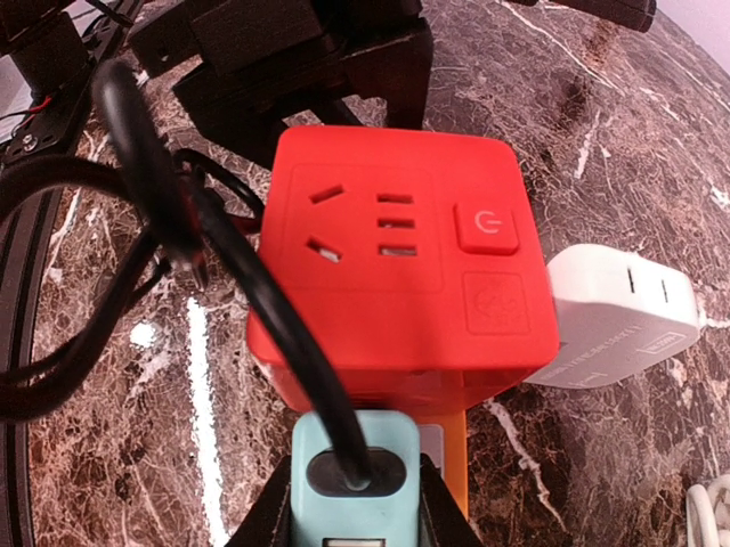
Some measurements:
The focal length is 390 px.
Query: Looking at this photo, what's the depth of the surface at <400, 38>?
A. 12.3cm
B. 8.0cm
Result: B. 8.0cm
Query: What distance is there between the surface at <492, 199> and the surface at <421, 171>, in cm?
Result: 1.7cm.
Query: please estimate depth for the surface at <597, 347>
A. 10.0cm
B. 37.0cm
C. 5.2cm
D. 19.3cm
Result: A. 10.0cm
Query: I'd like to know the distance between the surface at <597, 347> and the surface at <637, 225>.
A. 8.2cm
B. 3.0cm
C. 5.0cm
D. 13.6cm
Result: D. 13.6cm
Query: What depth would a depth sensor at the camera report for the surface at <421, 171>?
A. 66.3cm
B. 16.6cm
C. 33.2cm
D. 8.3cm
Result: D. 8.3cm
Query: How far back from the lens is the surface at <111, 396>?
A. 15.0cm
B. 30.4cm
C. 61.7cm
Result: A. 15.0cm
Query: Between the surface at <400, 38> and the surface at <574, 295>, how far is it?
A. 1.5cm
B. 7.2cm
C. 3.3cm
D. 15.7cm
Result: B. 7.2cm
